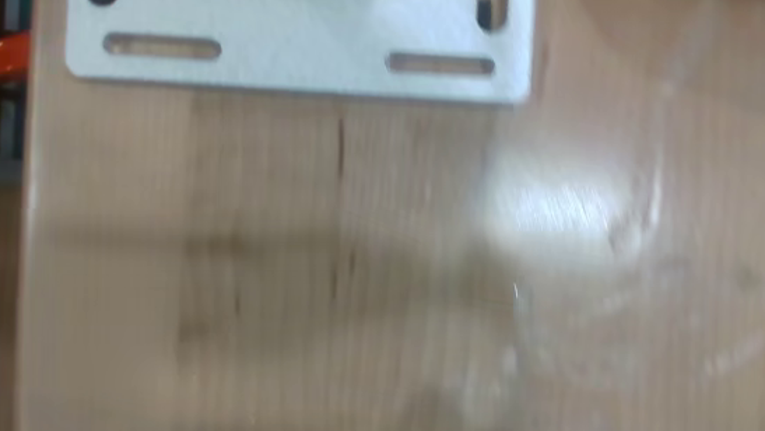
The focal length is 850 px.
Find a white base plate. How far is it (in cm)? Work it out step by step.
Location: (299, 24)
Edge pixels: (66, 22), (533, 22)
Span in pixels = 533 − 66 = 467 px
Actual span ≈ 12.7 cm
Depth = focal length × actual span / span in pixels = 850 × 12.7 / 467 = 23.1 cm
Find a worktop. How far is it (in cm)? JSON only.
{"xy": [397, 291], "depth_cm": 24.8}
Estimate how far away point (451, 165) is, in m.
0.247
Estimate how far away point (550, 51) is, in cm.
24.8
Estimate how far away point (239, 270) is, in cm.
24.3
